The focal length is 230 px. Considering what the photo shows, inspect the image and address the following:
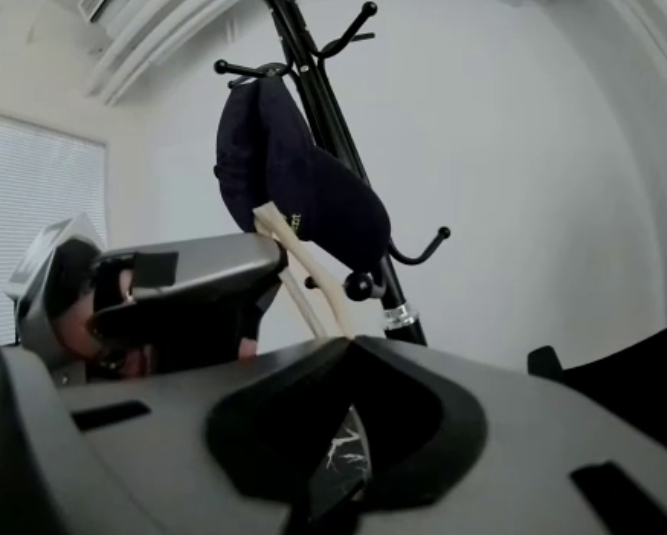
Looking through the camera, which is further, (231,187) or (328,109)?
(328,109)

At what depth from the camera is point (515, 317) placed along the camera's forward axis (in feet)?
2.459

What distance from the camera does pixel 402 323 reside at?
27.4cm

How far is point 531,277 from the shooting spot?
2.321ft

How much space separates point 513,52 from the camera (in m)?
0.545

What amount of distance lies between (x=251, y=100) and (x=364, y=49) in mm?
988

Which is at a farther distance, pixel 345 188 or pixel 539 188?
pixel 539 188

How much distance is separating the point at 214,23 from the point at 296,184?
6.797 ft

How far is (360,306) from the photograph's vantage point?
2.996ft

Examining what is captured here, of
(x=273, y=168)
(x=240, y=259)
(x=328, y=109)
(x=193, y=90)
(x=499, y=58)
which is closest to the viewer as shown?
(x=240, y=259)

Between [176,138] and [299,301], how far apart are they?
1696mm

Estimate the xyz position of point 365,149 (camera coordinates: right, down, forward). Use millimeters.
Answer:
(127, -473, 837)

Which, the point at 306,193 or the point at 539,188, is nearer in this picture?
the point at 306,193

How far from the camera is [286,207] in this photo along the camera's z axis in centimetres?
20.5

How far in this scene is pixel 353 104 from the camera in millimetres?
820

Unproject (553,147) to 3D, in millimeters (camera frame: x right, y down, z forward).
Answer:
(861, -425, 590)

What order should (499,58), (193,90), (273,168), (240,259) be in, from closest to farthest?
(240,259) → (273,168) → (499,58) → (193,90)

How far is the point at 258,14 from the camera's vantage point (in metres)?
0.905

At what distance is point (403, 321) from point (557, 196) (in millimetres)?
897

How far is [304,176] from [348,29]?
230mm

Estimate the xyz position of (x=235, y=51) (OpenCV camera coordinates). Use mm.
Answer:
(-650, -1306, 994)

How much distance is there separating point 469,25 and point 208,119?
149.4 cm

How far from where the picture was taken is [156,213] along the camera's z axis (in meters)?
1.317
